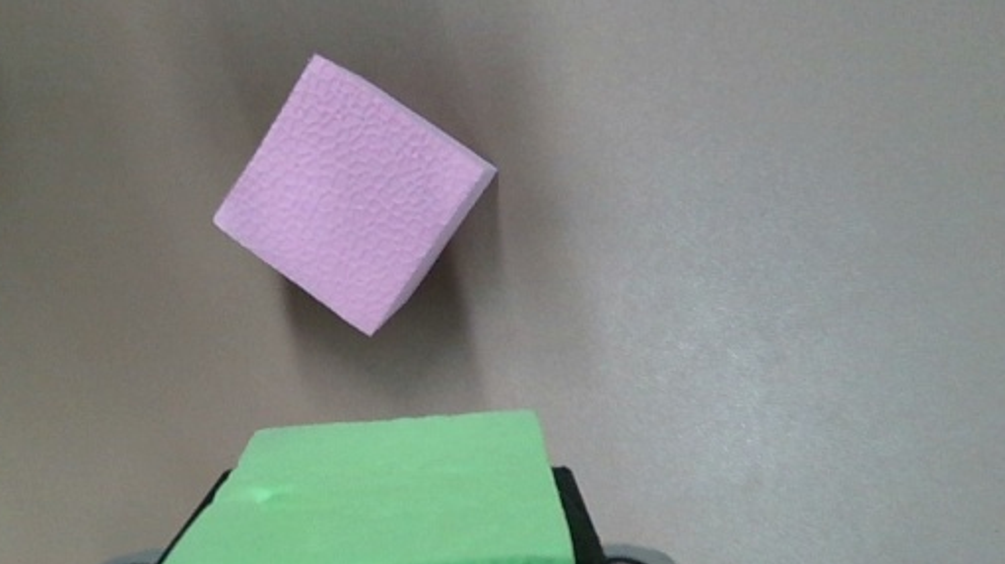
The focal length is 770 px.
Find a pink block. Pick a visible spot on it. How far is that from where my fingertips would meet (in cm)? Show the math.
Where the fingertips would meet: pixel (397, 497), depth ≈ 16.4 cm
Pink block: pixel (355, 192), depth ≈ 22.3 cm
Ahead = object depth - fingertip depth = 22.3 - 16.4 = 5.9 cm
Right of the fingertips ≈ -1.6 cm
Down from the fingertips ≈ -6.8 cm
Straight-line distance = √(ahead² + right² + down²) = √(5.9² + (-1.6)² + (-6.8)²) = 9.1 cm
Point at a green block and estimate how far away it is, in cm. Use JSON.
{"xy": [375, 533], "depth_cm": 11.6}
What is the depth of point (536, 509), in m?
0.12
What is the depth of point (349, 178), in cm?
22.3
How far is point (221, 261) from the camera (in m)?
0.30
